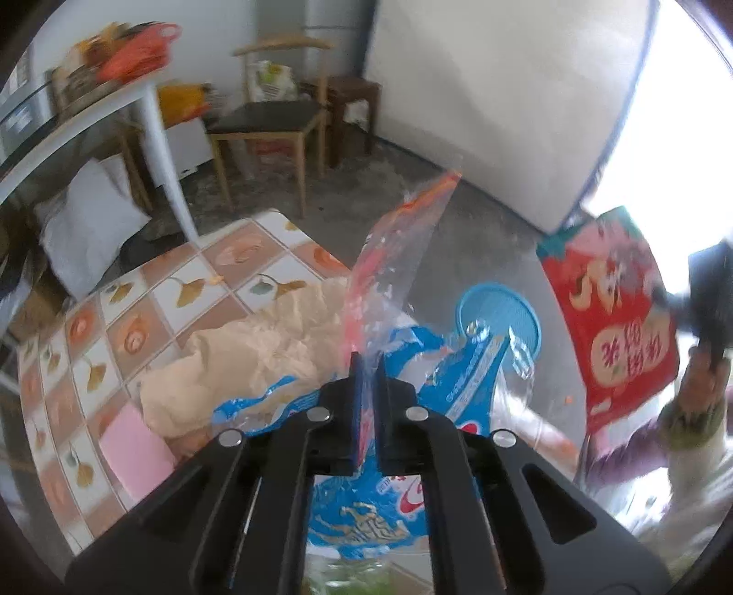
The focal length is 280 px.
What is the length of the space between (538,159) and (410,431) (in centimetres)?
145.2

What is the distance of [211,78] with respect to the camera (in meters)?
1.30

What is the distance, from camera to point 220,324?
0.970ft

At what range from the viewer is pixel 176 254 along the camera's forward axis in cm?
35.1

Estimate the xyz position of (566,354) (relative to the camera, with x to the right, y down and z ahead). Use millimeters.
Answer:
(751, 240, 844)

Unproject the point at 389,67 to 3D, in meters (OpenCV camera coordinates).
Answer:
(0.133, -1.321, 1.277)

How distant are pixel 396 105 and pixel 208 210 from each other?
1.21m

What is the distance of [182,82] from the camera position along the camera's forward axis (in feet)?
3.85

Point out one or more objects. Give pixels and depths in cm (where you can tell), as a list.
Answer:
- tiled table (138, 330): 27.3 cm
- white table (151, 119)
- blue wrapper (467, 371): 20.4 cm
- wooden chair (270, 115): 89.0 cm
- clear plastic bag (394, 256)

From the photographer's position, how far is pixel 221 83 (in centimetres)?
138.7

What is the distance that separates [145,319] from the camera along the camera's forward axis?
0.28 metres

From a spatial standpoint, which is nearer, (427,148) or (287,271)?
(287,271)

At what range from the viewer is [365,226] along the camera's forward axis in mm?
1127

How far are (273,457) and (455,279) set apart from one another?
1.01 metres

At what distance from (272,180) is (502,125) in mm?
1184

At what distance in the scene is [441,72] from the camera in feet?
3.64

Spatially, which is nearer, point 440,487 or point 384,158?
point 440,487

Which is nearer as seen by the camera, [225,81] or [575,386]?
[575,386]
